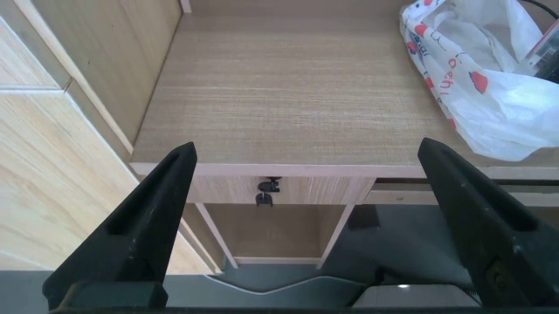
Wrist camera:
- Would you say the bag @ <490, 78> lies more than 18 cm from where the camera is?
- Yes
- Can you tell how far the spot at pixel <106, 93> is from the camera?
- 29.8 cm
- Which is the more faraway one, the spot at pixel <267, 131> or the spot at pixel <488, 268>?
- The spot at pixel <267, 131>
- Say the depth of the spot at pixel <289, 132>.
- 36.4 cm
